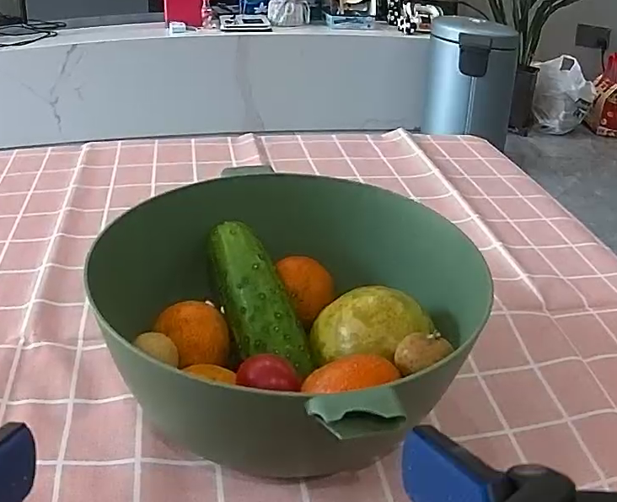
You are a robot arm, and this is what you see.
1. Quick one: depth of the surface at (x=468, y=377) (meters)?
Estimated at 0.345 meters.
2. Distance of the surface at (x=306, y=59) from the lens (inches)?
The surface at (x=306, y=59) sits about 68.4 inches away.
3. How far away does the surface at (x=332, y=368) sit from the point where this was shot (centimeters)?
25.9 centimeters from the camera.
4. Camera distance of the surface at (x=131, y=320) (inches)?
Roughly 12.4 inches from the viewpoint.
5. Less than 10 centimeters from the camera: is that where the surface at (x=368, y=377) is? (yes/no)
No.
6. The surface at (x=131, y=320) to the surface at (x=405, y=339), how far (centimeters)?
Around 14.0 centimeters.
